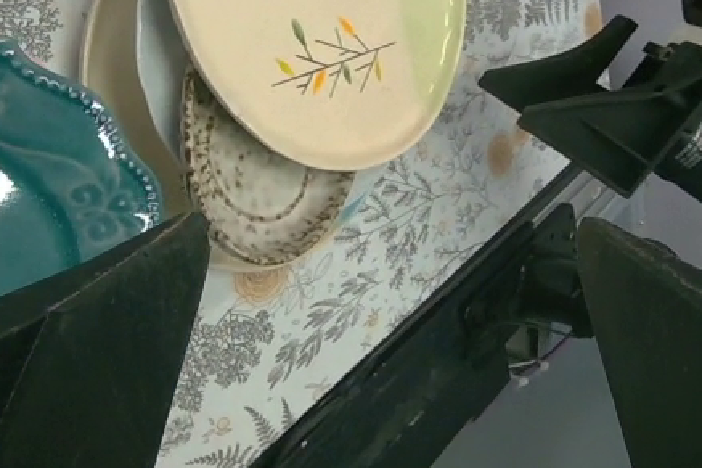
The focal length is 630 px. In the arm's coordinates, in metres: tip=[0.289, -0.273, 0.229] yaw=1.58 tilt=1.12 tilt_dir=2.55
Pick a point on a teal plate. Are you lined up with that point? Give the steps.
Teal plate: at (21, 184)
Going straight down, the gripper lands at: (104, 188)
Error right in the image ≈ -0.027 m
Error up in the image ≈ 0.003 m
Image right, in the arm's axes = (cos(yaw), sin(yaw)) = (cos(1.58), sin(1.58)) = (-0.009, 1.000)
Image up, in the arm's axes = (-sin(yaw), cos(yaw)) = (-1.000, -0.009)
Move = error right × image right + error up × image up = -0.027 × (-0.009, 1.000) + 0.003 × (-1.000, -0.009) = (-0.003, -0.027) m
Goal = tip + move = (0.289, -0.273) + (-0.003, -0.027) = (0.286, -0.300) m
Length of the move = √((-0.003)² + (-0.027)²) = 0.027 m
Lined up (within 0.02 m)? 0.027 ≥ 0.02, so no
